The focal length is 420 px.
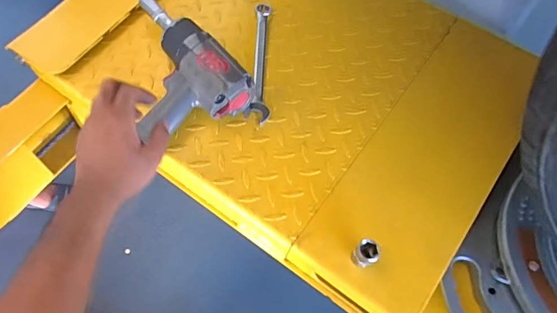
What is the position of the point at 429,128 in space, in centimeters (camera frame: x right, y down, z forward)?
(21.8, -3.9, 65.4)

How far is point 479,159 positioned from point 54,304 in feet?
1.87

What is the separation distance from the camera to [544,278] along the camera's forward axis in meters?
0.56

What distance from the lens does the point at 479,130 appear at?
0.65 m

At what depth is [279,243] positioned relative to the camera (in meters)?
0.55

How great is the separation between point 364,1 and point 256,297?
1050mm

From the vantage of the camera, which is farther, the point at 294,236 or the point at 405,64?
the point at 405,64

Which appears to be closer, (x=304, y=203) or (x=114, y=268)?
(x=304, y=203)

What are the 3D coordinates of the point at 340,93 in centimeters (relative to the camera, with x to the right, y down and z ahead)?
(9.2, -9.6, 66.8)

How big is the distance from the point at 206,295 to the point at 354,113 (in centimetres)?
104.9

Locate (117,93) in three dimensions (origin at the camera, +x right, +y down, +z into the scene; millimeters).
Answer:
(-177, -69, 446)

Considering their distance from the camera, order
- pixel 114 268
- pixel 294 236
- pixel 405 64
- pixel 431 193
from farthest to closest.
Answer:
1. pixel 114 268
2. pixel 405 64
3. pixel 431 193
4. pixel 294 236

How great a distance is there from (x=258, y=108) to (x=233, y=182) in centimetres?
12.7

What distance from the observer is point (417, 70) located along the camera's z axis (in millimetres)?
704

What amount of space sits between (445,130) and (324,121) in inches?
6.90

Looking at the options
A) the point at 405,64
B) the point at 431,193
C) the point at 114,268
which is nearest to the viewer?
the point at 431,193

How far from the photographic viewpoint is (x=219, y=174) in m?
0.58

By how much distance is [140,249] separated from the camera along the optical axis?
1.45m

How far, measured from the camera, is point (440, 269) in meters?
0.55

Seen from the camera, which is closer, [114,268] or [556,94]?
[556,94]

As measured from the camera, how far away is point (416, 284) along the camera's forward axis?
21.14 inches

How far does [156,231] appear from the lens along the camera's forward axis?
1476mm

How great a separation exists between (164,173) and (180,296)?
97.3 centimetres
